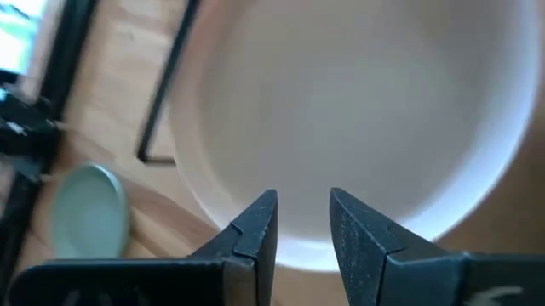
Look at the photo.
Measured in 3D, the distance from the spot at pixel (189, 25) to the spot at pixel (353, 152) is 126 mm.
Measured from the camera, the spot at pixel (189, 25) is 169 mm away.
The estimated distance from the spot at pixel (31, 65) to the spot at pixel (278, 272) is 664 mm.
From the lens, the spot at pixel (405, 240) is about 64 mm away.
